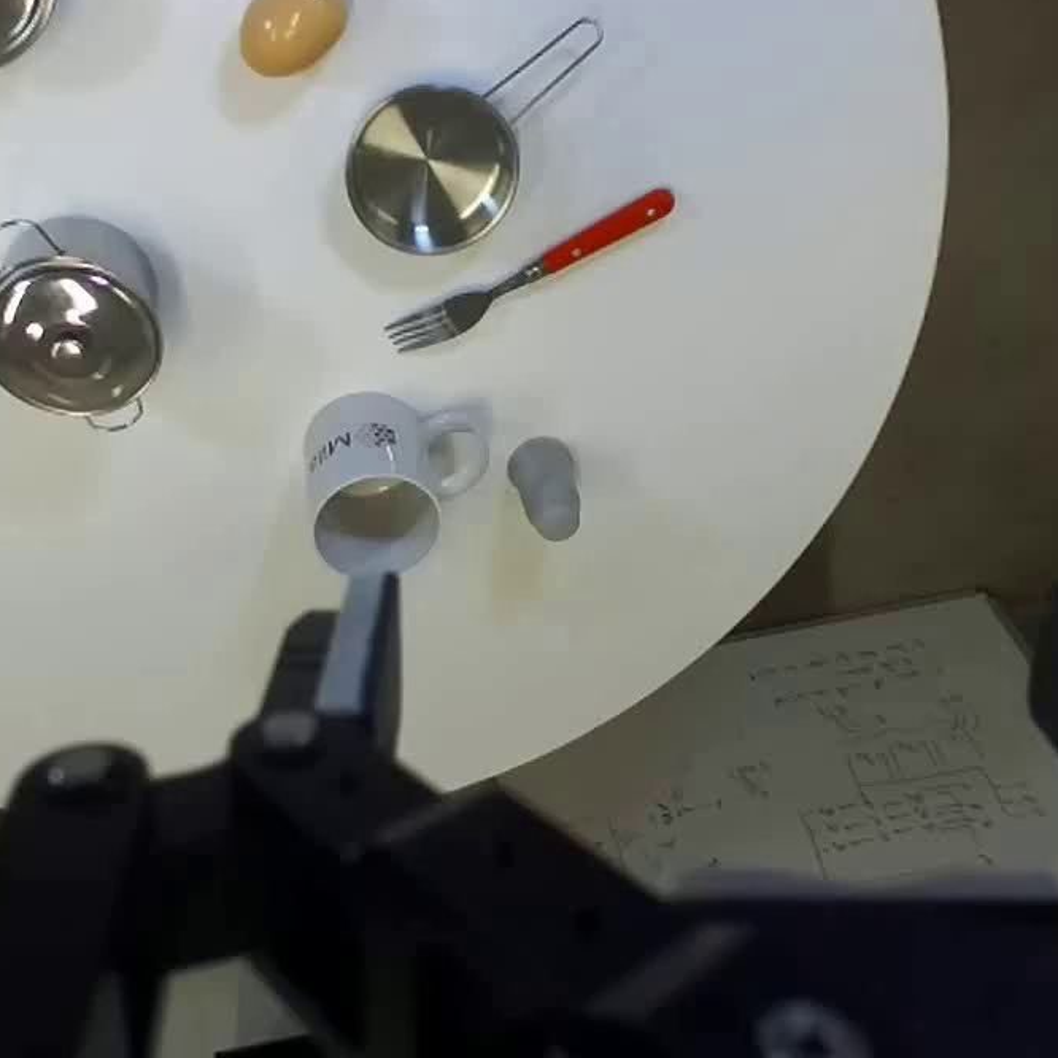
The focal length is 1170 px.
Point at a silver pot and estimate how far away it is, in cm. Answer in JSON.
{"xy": [65, 329], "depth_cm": 60.9}
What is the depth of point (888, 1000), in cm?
8.6
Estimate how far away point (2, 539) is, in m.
0.759
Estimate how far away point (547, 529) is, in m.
0.749
